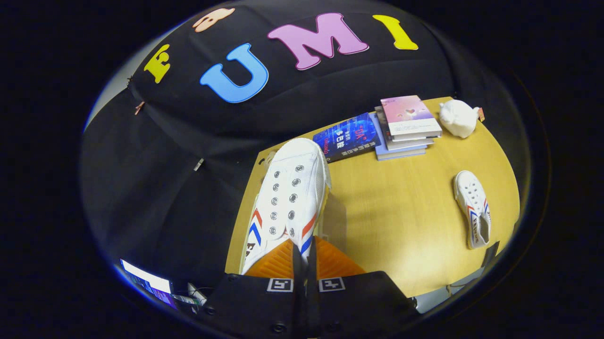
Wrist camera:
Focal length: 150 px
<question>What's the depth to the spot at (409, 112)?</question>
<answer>39.6 centimetres</answer>
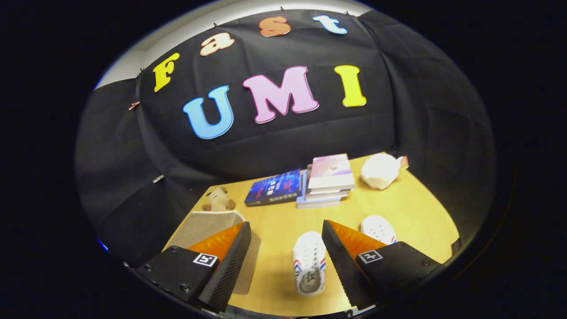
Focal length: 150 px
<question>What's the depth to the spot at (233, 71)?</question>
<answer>62.9 centimetres</answer>
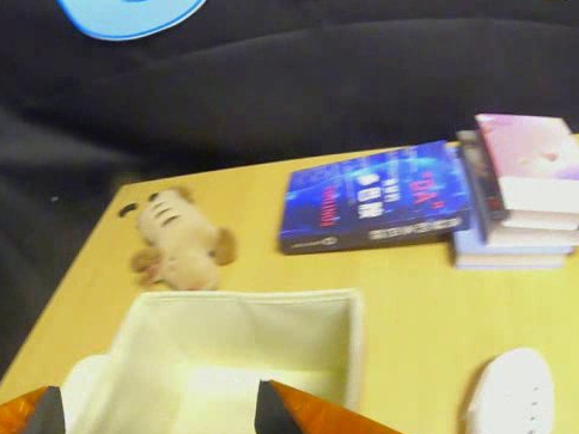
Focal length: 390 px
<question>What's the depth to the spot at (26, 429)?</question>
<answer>8.3 centimetres</answer>
